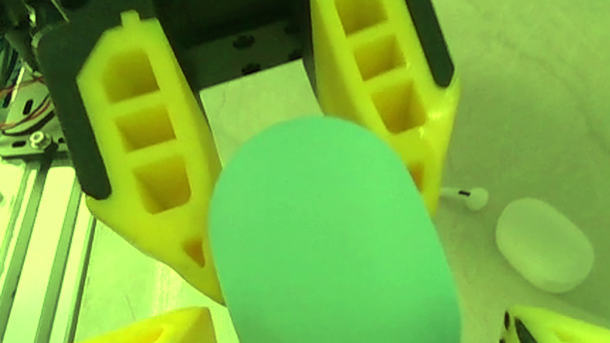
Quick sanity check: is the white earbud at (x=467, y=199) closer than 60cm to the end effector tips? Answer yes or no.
yes
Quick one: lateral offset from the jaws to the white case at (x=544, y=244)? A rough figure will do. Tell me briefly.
Something like 11cm to the right.
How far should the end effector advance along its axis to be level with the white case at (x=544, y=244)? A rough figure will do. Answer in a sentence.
The white case at (x=544, y=244) is 19cm ahead.
